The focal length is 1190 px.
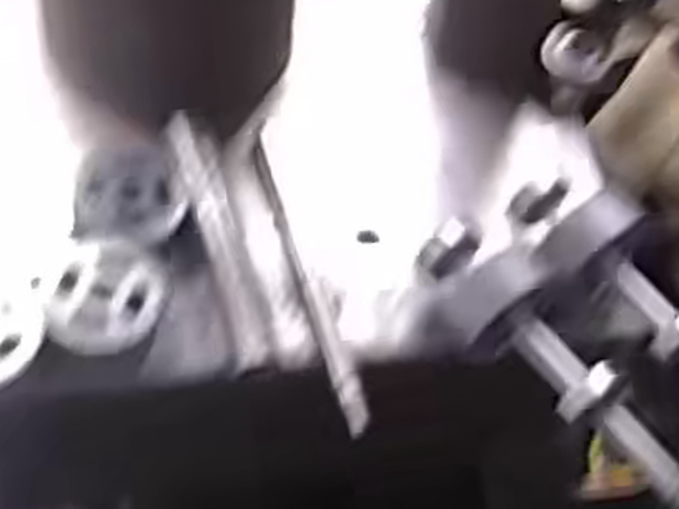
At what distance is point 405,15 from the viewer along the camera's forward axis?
2.150 ft

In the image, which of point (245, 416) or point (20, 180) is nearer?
point (20, 180)

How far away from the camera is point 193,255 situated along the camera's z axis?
1.761ft

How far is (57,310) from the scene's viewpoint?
0.493 meters

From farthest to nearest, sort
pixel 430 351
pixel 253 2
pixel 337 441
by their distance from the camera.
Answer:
pixel 337 441 → pixel 253 2 → pixel 430 351

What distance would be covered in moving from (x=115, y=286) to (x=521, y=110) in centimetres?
24.1

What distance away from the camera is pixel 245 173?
22.68 inches

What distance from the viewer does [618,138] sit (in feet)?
2.236

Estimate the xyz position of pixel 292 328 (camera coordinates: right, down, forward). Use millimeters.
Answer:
(-21, 33, 526)

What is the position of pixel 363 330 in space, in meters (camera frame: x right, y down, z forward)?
(0.011, 0.034, 0.534)

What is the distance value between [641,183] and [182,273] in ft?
0.953

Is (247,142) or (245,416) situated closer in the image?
(247,142)

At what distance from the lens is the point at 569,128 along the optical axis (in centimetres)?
61.7

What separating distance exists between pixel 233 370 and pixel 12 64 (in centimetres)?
22.6

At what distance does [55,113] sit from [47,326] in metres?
0.167

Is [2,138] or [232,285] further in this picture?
[2,138]

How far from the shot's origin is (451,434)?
86.5cm

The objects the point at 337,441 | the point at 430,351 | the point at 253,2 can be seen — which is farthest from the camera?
the point at 337,441

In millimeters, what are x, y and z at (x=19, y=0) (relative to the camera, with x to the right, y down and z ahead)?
(-171, -135, 628)

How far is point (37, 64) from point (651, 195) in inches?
14.25

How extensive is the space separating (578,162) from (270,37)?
6.64 inches

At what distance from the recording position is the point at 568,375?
48.8 cm

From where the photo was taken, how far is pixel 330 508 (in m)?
0.884
